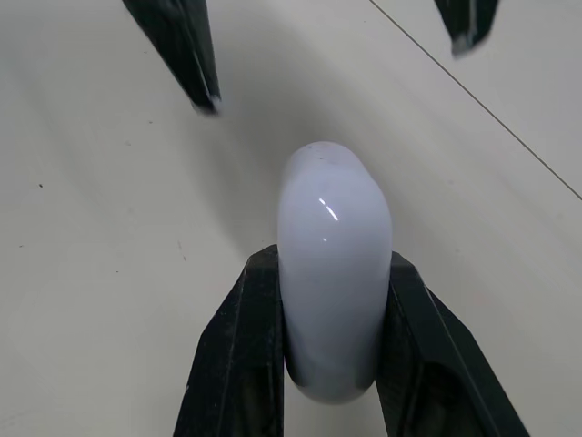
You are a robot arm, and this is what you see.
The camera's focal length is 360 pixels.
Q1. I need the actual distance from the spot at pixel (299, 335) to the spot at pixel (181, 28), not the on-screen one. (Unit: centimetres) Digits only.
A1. 6.2

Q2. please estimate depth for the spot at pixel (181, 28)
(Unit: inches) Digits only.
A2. 2.6

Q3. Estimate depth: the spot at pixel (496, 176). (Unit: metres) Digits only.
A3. 0.201

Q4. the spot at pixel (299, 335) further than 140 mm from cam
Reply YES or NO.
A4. NO

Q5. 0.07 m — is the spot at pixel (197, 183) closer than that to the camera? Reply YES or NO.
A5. NO

